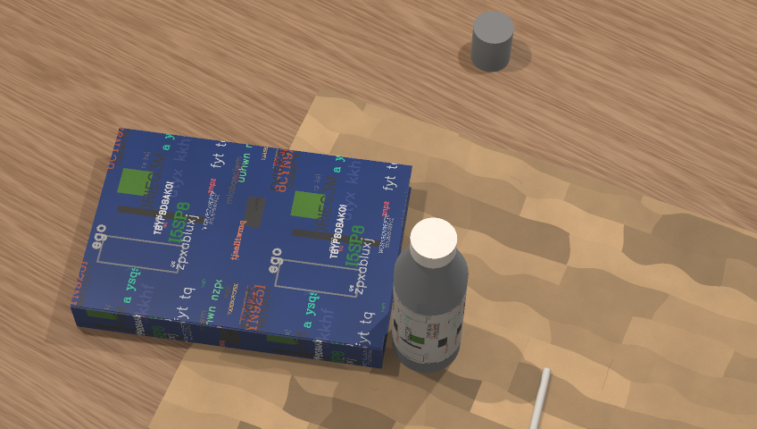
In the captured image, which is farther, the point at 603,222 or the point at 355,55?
the point at 355,55

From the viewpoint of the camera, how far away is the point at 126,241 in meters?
1.160

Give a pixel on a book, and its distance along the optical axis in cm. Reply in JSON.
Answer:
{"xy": [245, 248], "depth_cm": 115.8}

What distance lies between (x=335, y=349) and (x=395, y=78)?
25.3cm

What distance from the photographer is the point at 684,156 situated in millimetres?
1240

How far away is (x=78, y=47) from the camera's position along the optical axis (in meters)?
1.288

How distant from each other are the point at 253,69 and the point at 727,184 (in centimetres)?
38.0

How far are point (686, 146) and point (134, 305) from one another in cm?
44.1

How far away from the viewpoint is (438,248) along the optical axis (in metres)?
1.023

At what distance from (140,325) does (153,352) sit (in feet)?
0.076

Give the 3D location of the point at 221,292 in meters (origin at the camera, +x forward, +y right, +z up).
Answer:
(1.140, -0.111, -0.055)

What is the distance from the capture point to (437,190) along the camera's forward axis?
122.1cm

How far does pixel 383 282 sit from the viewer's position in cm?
114.5

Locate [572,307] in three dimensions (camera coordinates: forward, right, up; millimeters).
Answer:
(1172, 141, -67)

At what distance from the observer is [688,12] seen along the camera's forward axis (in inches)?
51.57

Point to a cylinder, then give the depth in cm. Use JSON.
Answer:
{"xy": [492, 41], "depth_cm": 124.7}

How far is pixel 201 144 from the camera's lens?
120.3 cm

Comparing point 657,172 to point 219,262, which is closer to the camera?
point 219,262

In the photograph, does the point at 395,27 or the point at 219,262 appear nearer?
the point at 219,262
